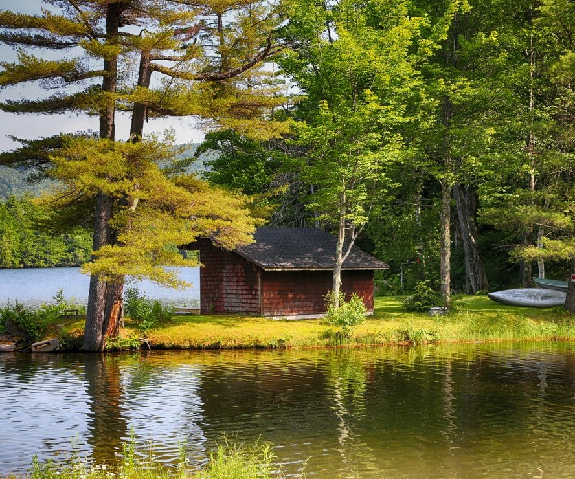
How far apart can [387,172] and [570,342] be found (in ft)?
52.6

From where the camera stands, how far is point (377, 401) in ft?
57.3

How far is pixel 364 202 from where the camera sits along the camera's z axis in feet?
128

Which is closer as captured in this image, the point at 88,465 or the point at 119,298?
the point at 88,465

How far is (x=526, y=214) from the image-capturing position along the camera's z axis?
31694 mm

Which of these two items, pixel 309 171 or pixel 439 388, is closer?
pixel 439 388

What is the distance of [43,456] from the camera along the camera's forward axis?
12.4m

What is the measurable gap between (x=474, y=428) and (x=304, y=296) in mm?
19253

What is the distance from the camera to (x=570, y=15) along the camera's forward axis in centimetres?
3152

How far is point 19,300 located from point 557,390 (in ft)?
157

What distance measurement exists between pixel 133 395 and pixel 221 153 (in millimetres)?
30232

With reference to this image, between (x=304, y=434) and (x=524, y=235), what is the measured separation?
32077 mm

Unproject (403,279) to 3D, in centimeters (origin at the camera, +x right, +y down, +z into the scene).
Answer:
(921, 323, 5305)

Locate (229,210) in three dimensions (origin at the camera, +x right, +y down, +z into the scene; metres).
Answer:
(-2.32, -1.15, 26.69)

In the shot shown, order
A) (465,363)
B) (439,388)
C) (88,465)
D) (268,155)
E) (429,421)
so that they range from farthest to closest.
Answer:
1. (268,155)
2. (465,363)
3. (439,388)
4. (429,421)
5. (88,465)

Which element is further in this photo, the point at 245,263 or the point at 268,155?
the point at 268,155

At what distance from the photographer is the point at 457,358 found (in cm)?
2508

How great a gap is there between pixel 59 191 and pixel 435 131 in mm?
18943

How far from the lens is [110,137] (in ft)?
90.3

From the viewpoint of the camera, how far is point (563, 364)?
932 inches

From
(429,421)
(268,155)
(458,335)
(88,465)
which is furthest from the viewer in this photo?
(268,155)

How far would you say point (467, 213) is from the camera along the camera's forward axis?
44353 mm

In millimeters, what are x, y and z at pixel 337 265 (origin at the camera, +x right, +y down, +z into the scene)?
(2405, 1274, 32329)
